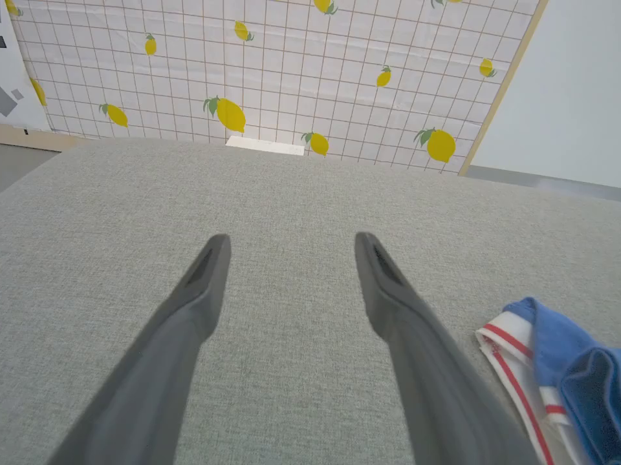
**how far the garment near (598, 388) from the lemon-print grid screen near (269, 65)
Give it in cm. Roughly is fine. Format: JSON**
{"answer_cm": 83}

**Please tell me the depth of the lemon-print grid screen near (269, 65) as seen from the camera. Give it in cm. Roughly is fine. Format: JSON**
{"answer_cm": 77}

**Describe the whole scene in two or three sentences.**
Two dark gripper fingers reach over a mostly empty grey surface with a speckled, fabric-like look. Bunched blue and white cloth with red stripes lies at the lower right. Behind the surface is a white backdrop with a grid and a lemon pattern, with a plain pale panel or wall to its right.

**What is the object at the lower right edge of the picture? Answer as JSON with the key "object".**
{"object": "bunched cloth"}

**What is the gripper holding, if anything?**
The gripper is not holding anything.

**Need depth of the garment near (598, 388) from the camera. Give it in cm. Roughly is fine. Format: JSON**
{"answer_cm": 16}

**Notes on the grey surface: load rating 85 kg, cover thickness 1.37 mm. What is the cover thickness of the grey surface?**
1.37 mm

